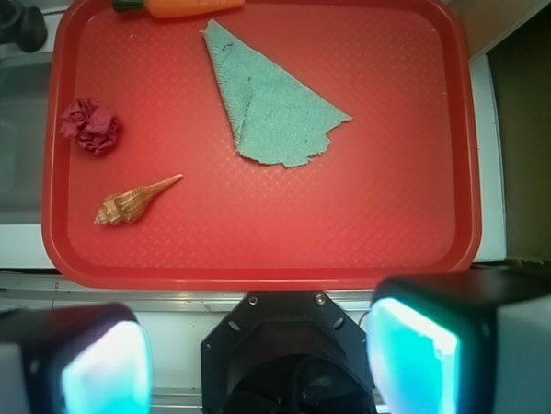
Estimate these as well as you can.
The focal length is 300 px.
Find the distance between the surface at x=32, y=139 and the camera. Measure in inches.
11 in.
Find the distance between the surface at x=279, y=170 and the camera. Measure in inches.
12 in.
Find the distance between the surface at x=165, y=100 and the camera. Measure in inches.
12 in.
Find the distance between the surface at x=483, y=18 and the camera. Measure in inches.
11 in.
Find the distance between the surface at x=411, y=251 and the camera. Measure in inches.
12 in.
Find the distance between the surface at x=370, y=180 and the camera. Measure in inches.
12 in.
